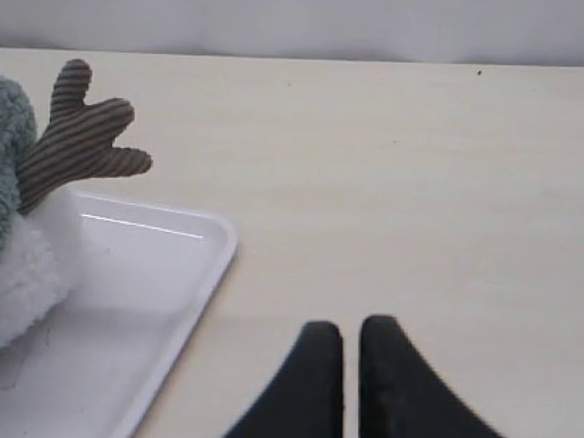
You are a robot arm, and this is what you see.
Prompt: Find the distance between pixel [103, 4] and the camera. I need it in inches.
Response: 26.3

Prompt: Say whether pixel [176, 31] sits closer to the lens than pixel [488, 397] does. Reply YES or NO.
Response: NO

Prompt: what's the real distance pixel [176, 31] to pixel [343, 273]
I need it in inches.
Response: 14.3

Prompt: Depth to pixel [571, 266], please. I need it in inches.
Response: 17.0

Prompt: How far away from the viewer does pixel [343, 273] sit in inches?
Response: 16.7

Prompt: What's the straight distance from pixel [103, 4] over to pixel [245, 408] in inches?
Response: 18.3

